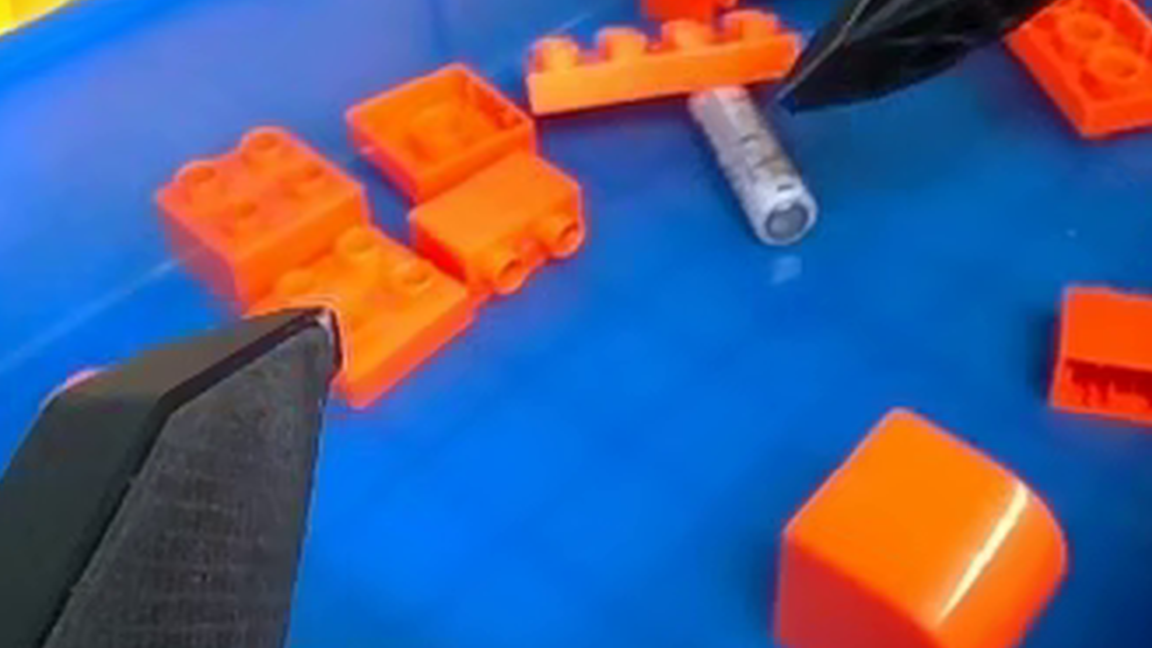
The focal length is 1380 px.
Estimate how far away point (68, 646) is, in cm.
6.3
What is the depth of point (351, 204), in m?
0.272
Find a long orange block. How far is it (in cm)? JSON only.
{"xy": [1139, 359], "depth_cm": 24.7}
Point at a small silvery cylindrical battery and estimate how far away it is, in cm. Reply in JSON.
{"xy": [765, 176], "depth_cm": 28.4}
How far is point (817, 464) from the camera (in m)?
0.247
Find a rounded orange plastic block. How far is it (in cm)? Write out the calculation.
Position in the image: (919, 569)
Opposite edges: (809, 500), (1014, 642)
Size in the image = √((1014 − 809)² + (642 − 500)²) = 249 px
True size ≈ 3.6 cm
Distance from the camera = focal length × true size / size in the image = 1380 × 3.6 / 249 = 20.0 cm
